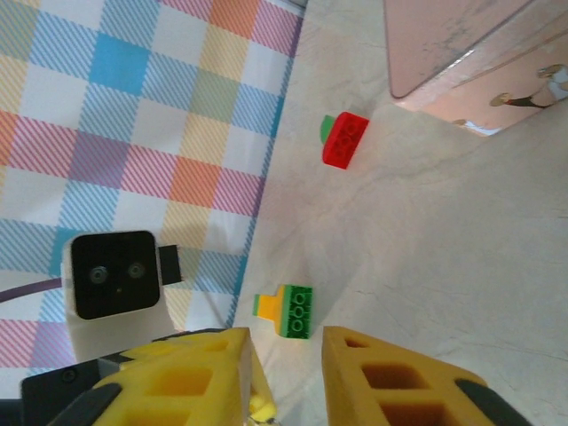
Between point x=464, y=316 and point x=530, y=30, the nearer to the camera turns out to be point x=530, y=30.
Looking at point x=384, y=198 and point x=180, y=56, the one further back is point x=180, y=56.
Out of point x=381, y=278 and point x=98, y=33, the one further from the camera is point x=98, y=33.
The camera sees point x=369, y=264 at a depth of 35.2 centimeters.
The 3D distance between point x=530, y=30 and point x=384, y=198 comes to 19.7 centimeters.
